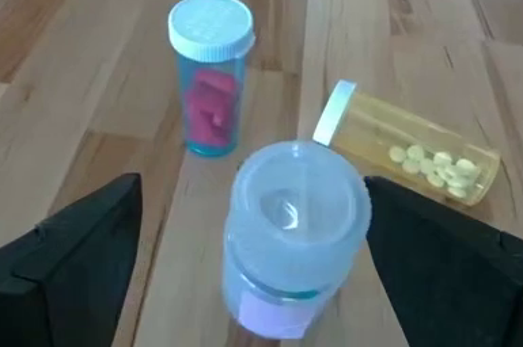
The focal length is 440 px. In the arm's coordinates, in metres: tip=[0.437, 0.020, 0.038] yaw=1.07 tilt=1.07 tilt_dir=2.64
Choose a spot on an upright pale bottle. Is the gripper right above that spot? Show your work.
Upright pale bottle: pixel (288, 237)
Going straight down, the gripper lands at: (261, 196)
Error right in the image ~ 0.005 m
Error up in the image ~ -0.015 m
Image right, in the arm's axes = (cos(yaw), sin(yaw)) = (cos(1.07), sin(1.07)) = (0.480, 0.877)
Image up, in the arm's axes = (-sin(yaw), cos(yaw)) = (-0.877, 0.480)
Move = error right * image right + error up * image up = 0.005 * (0.480, 0.877) + (-0.015) * (-0.877, 0.480) = (0.016, -0.003) m
Goal = tip + move = (0.437, 0.020) + (0.016, -0.003) = (0.453, 0.017) m
Length of the move = sqrt(0.016**2 + (-0.003)**2) = 0.016 m
Lined up (within 0.02 m)? 0.016 < 0.02, so yes
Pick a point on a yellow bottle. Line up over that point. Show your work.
Yellow bottle: pixel (410, 144)
Going straight down, the gripper lands at: (261, 196)
Error right in the image ~ 0.063 m
Error up in the image ~ 0.047 m
Image right, in the arm's axes = (cos(yaw), sin(yaw)) = (cos(1.07), sin(1.07)) = (0.480, 0.877)
Image up, in the arm's axes = (-sin(yaw), cos(yaw)) = (-0.877, 0.480)
Move = error right * image right + error up * image up = 0.063 * (0.480, 0.877) + 0.047 * (-0.877, 0.480) = (-0.011, 0.078) m
Goal = tip + move = (0.437, 0.020) + (-0.011, 0.078) = (0.426, 0.098) m
Length of the move = sqrt((-0.011)**2 + 0.078**2) = 0.079 m
Lined up to begin with (within 0.02 m)? 0.079 >= 0.02, so no
